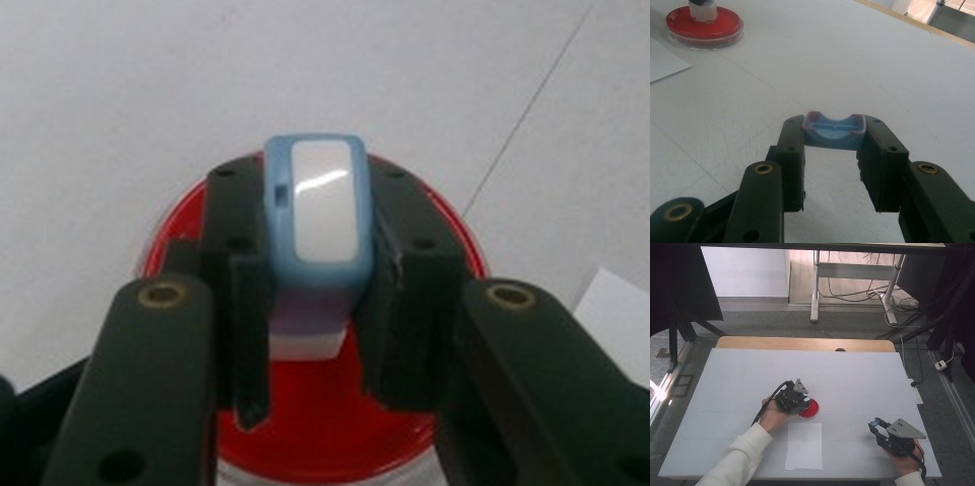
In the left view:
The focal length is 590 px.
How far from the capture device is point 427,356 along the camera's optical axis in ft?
0.294

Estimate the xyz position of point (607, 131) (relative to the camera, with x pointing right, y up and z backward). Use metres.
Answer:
(0.074, 0.029, -0.166)

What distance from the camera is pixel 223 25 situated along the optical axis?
0.172 metres

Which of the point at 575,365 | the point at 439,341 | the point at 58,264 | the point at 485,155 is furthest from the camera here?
the point at 485,155

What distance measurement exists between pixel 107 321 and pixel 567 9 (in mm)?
168

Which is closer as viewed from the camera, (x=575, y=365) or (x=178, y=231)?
(x=575, y=365)

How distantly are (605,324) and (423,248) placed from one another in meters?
0.077

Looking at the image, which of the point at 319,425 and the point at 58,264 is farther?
the point at 58,264

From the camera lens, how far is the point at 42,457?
0.213ft

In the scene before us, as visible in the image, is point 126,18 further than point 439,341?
Yes

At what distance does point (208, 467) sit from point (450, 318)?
44 millimetres

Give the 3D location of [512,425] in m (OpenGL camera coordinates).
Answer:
(0.020, -0.020, -0.066)

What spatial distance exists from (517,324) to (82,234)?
109 millimetres

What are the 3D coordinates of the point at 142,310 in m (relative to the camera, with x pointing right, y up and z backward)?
(-0.023, -0.009, -0.072)

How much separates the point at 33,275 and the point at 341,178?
86 millimetres

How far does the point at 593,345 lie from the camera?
7.2cm

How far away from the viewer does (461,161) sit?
15.9cm

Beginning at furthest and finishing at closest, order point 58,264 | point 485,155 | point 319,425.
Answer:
point 485,155 → point 58,264 → point 319,425

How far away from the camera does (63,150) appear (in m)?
0.152

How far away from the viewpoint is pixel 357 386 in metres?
0.121

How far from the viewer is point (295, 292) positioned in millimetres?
95

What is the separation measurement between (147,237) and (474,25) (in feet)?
0.367

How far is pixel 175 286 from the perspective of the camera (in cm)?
7.9
